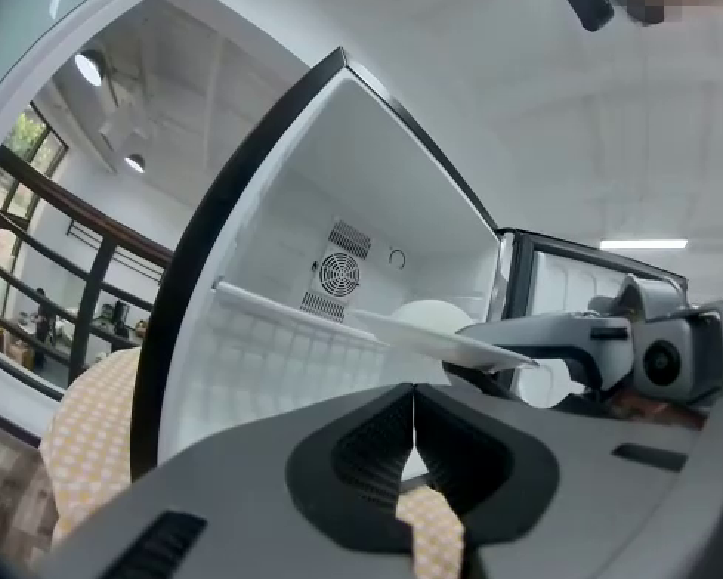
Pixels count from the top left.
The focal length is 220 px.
Query: If I'm looking through this camera, how far away is the spot at pixel [422, 115]?
Result: About 1532 millimetres
Query: From this vantage point, how far off is the spot at pixel [583, 136]?
Result: About 1488 millimetres
Query: The spot at pixel [535, 130] is how far from the spot at pixel [513, 325]?
Result: About 3213 millimetres
Query: So how far away from us is the spot at pixel [438, 225] in this picture?
Result: About 377 millimetres
Query: Quick check: how far is the spot at pixel [422, 115] from the spot at pixel [311, 163]?
Result: About 1833 millimetres
